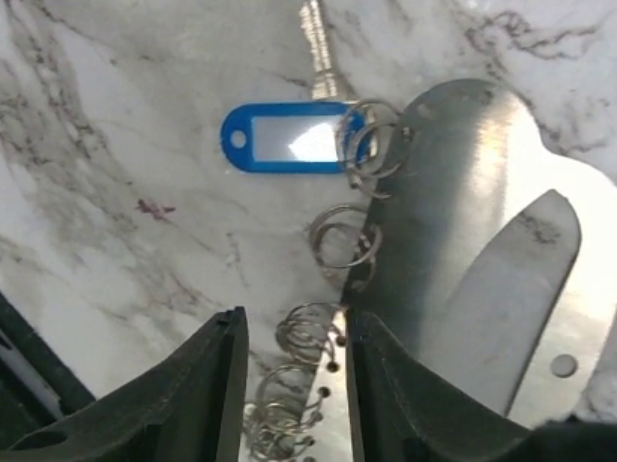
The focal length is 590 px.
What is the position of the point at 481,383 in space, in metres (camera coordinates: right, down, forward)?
(0.058, 0.051, 0.194)

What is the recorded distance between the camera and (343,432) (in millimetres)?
210

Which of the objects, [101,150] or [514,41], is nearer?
[514,41]

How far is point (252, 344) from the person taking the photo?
211mm

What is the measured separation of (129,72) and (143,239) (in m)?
0.058

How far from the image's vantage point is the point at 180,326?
0.217m

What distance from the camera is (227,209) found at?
20.3 centimetres

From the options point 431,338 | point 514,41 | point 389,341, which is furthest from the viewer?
point 431,338

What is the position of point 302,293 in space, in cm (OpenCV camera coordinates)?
(-0.2, 2.2, 20.3)

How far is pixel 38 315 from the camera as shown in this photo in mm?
232

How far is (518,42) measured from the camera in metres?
0.170

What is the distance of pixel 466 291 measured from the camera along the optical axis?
0.189 m

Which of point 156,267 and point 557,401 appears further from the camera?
point 156,267

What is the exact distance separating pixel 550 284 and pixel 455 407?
0.114 metres

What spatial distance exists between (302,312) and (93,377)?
3.63 inches

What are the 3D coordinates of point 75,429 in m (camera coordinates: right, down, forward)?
(-0.030, 0.026, 0.075)

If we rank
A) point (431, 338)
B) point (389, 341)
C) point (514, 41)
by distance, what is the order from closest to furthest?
point (389, 341)
point (514, 41)
point (431, 338)

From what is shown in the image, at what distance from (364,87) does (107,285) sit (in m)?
0.119

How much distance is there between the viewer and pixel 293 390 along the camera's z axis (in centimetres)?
21.1

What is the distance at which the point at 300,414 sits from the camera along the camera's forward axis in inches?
8.37

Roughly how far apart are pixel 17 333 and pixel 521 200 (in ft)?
0.661

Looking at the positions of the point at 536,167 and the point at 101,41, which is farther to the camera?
the point at 101,41

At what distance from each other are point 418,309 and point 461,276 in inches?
0.71
